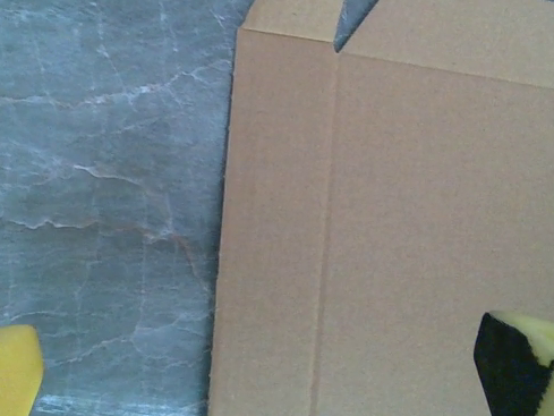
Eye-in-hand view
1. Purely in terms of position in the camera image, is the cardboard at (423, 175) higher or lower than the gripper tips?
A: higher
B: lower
A
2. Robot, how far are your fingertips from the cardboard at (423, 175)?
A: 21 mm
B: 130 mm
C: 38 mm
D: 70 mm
B
